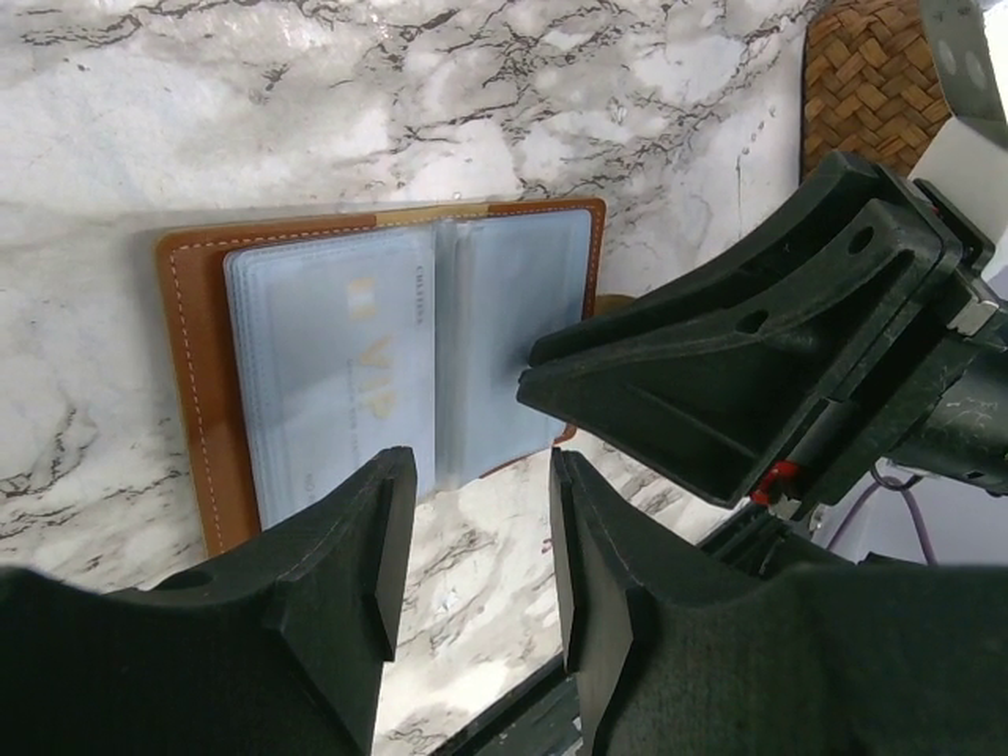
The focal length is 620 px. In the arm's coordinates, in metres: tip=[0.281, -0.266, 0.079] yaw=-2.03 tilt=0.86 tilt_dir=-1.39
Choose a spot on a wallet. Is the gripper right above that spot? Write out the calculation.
Wallet: pixel (337, 339)
Where the gripper would land: (369, 399)
Gap right in the image ≈ -0.009 m
Gap up in the image ≈ 0.021 m
Image right, in the arm's axes = (cos(yaw), sin(yaw)) = (cos(-2.03), sin(-2.03)) = (-0.443, -0.896)
Image up, in the arm's axes = (-sin(yaw), cos(yaw)) = (0.896, -0.443)
Move = gap right × image right + gap up × image up = -0.009 × (-0.443, -0.896) + 0.021 × (0.896, -0.443) = (0.023, -0.001) m
New position = tip + move = (0.281, -0.266) + (0.023, -0.001) = (0.304, -0.267) m
Distance to move = √(0.023² + (-0.001)²) = 0.023 m
Lined up (within 0.02 m)? 0.023 ≥ 0.02, so no
